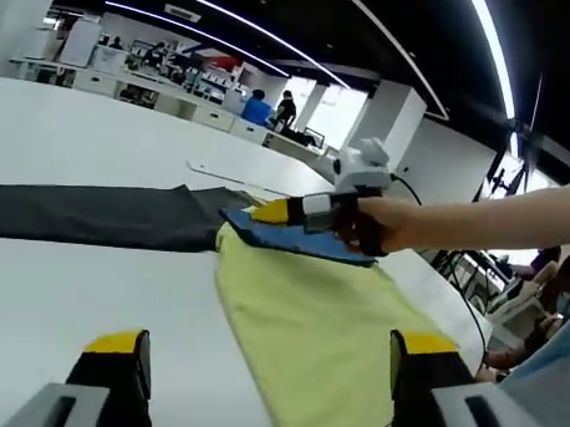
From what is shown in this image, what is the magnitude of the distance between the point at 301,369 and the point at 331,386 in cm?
3.1

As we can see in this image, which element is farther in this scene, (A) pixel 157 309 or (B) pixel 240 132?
(B) pixel 240 132

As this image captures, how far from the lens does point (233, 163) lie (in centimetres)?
66.8

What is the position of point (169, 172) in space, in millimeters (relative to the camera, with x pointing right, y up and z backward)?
(-199, 73, -422)

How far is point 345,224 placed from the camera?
1.057 feet

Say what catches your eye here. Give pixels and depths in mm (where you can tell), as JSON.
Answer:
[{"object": "white table", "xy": [6, 304]}, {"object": "dark template", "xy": [81, 212], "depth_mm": 212}]

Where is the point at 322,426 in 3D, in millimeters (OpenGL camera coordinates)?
(31, -153, -142)

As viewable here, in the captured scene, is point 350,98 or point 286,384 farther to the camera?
point 350,98

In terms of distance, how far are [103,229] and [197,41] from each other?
6.74 metres

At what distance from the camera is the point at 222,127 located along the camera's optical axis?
2.29 m

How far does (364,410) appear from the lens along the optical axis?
169mm

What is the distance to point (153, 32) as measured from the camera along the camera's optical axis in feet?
14.86

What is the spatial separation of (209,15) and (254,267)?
608.9 centimetres

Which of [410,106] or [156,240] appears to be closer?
[156,240]

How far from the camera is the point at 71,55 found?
1.24 m

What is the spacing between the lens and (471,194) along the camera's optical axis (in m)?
3.89

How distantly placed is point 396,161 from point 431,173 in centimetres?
83.3

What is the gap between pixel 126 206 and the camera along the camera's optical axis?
26.6 centimetres
